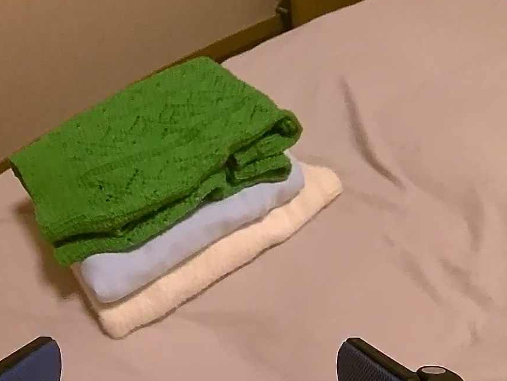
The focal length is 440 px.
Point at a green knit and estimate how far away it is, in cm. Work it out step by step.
Pixel: (188, 135)
Opposite edges: (35, 210), (273, 102)
Span in pixels = sqrt((273 - 35)**2 + (210 - 102)**2) = 261 px
Physical span ~ 27.4 cm
Depth = focal length * physical span / span in pixels = 440 * 27.4 / 261 = 46.2 cm
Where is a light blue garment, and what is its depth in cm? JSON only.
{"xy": [113, 275], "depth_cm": 41.9}
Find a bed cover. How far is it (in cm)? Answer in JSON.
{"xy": [494, 233], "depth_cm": 44.0}
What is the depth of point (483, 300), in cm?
40.7
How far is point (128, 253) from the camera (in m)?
0.422
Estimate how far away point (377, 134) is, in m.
0.549
